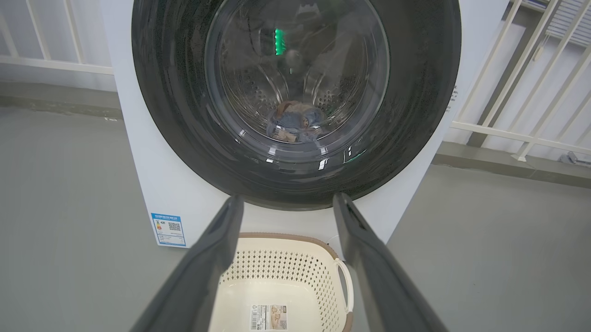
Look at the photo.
Give the depth of point (401, 132) relative to the camera. A rough figure will do. Answer: 36 cm
Which of these is closer to the viewer: point (162, 129) or point (106, 106)? Answer: point (162, 129)
the depth at point (542, 224)? A rough figure will do. Answer: 86 cm
Say which is nearer to the lens: point (334, 30) or point (481, 312). Answer: point (334, 30)
